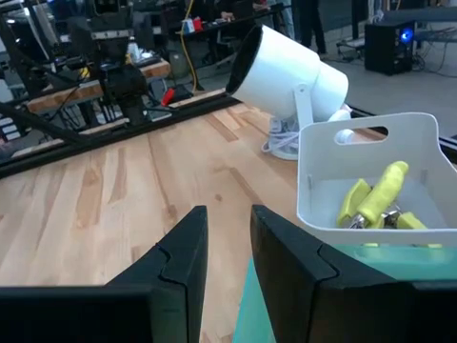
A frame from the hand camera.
How far does the TCP still need to travel forward to reach the level of the grey bin located at (417, 151) (centimetres)? Answer: 22.5cm.
What's the horizontal offset of the grey bin located at (417, 151) from the tool tip in this view (centimetres)? Answer: 22.0cm to the right.
